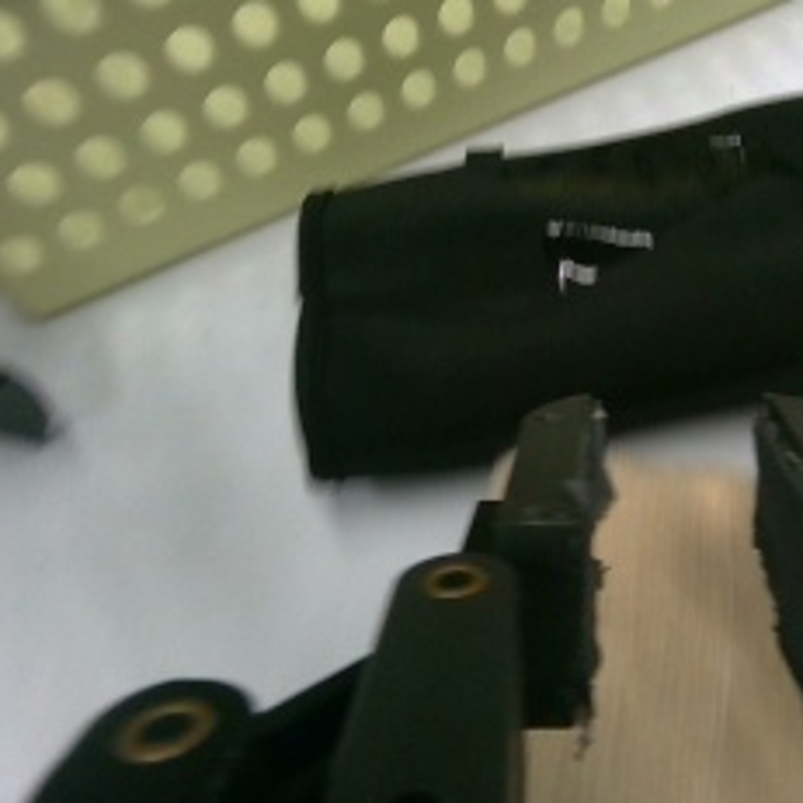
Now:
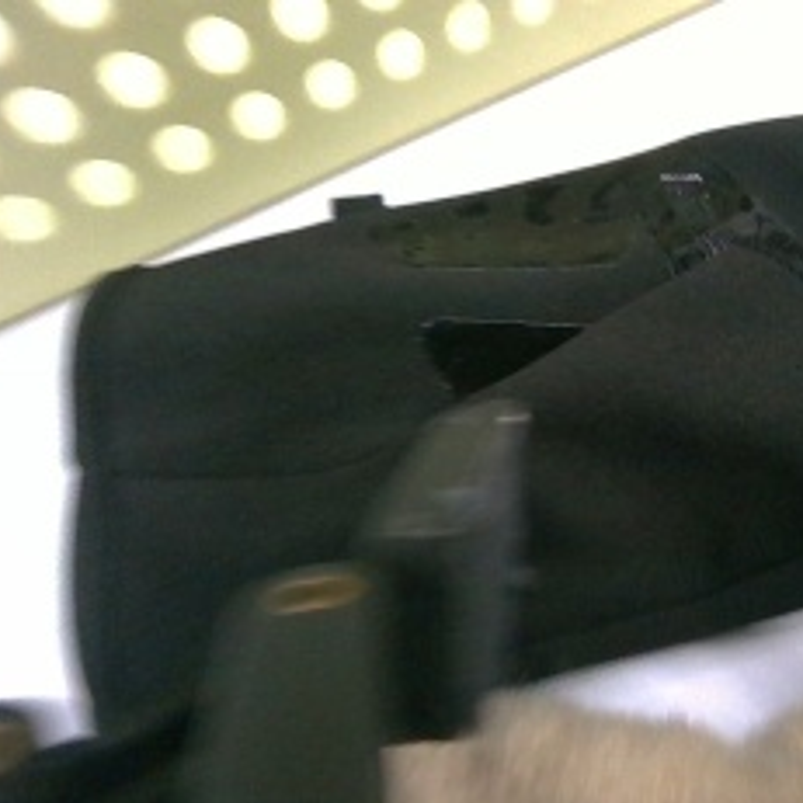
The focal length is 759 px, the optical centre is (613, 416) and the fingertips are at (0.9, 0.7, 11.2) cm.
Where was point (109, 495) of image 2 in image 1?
[323, 317]
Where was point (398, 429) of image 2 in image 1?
[515, 296]
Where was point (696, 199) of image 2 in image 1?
[734, 152]
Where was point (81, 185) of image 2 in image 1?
[295, 136]
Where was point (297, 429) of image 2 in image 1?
[446, 293]
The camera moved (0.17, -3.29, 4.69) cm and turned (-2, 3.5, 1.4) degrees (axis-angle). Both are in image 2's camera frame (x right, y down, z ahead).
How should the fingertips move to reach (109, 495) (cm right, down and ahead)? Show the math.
In image 1: (323, 317)
Lens distortion: small
Corrected for the turn = (323, 317) rotated by (2, -3.5, -1.4) degrees = (264, 295)
Shift in y = 295 − 495 = -200 px
Pixels from centre = 295 − 416 = -121 px
Depth = (focal length × move down − pixels from centre × move ahead) ÷ shift = (759 × (-3.29) − (-121) × 4.69) ÷ (-200) = (-2497.11 − (-567.49)) ÷ (-200) = -1929.62 ÷ (-200) = 9.6 cm
Right of the camera = (x − centre x) × depth ÷ focal length = (109 − 613) × 9.6 ÷ 759 = -6.4 cm
Down from the camera = (y − centre y) × depth ÷ focal length = (495 − 416) × 9.6 ÷ 759 = 1.0 cm
From the fingertips = (right, down, depth) − fingertips = (-6.4, 1.0, 9.6) − (0.9, 0.7, 11.2) = (-7.3, 0.3, -1.6) cm
Between the fingers? no
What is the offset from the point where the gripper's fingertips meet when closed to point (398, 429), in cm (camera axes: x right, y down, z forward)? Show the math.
In image 1: (515, 296)
Lens distortion: small
Corrected for the turn = (515, 296) rotated by (2, -3.5, -1.4) degrees = (463, 270)
Shift in y = 270 − 429 = -159 px
Pixels from centre = 270 − 416 = -146 px
Depth = (focal length × move down − pixels from centre × move ahead) ÷ shift = (759 × (-3.29) − (-146) × 4.69) ÷ (-159) = (-2497.11 − (-684.74)) ÷ (-159) = -1812.37 ÷ (-159) = 11.4 cm
Right of the camera = (x − centre x) × depth ÷ focal length = (398 − 613) × 11.4 ÷ 759 = -3.2 cm
Down from the camera = (y − centre y) × depth ÷ focal length = (429 − 416) × 11.4 ÷ 759 = 0.2 cm
From the fingertips = (right, down, depth) − fingertips = (-3.2, 0.2, 11.4) − (0.9, 0.7, 11.2) = (-4.1, -0.5, 0.2) cm
Between the fingers? maybe
